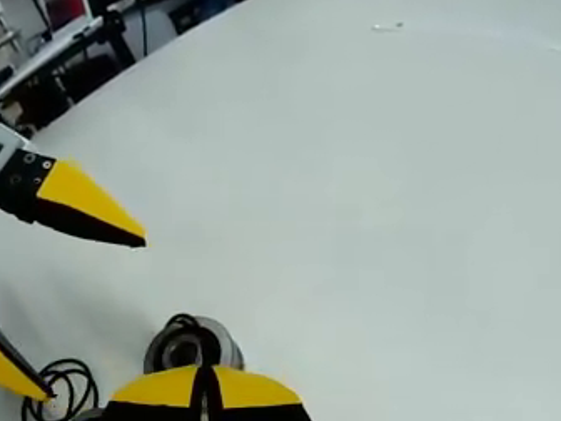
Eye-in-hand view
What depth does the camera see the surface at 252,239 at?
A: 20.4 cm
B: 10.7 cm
A

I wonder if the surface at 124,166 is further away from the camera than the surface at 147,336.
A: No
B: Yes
B

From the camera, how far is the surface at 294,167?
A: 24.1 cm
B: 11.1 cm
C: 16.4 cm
A

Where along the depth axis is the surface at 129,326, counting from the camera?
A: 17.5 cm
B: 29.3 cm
A

